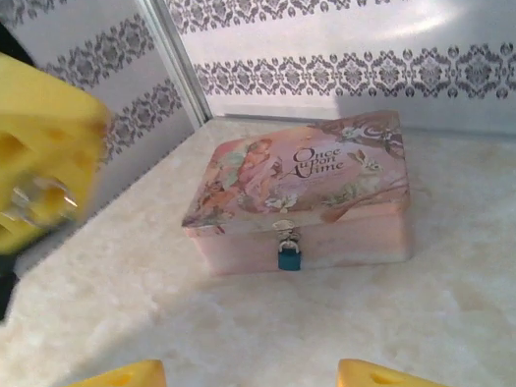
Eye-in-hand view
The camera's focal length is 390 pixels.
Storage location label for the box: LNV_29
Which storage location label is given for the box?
The storage location label for the box is LNV_29.

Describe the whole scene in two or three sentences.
A pink decorated box with a small blue-teal padlock on its front sits on a pale, marbled surface. Behind it are light walls with bands of dark ornamental patterning. Yellow parts, probably belonging to the gripper, show at the left and bottom edges.

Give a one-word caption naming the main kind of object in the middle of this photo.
Box

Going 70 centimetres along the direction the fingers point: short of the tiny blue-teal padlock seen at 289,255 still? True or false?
False

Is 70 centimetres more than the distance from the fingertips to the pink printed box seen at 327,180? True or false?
True

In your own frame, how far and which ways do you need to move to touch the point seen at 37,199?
7.0 centimetres left, 2.7 centimetres up and 5.1 centimetres forward

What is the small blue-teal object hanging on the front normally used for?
Keeping something locked shut

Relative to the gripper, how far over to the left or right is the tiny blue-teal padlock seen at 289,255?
4.4 centimetres right

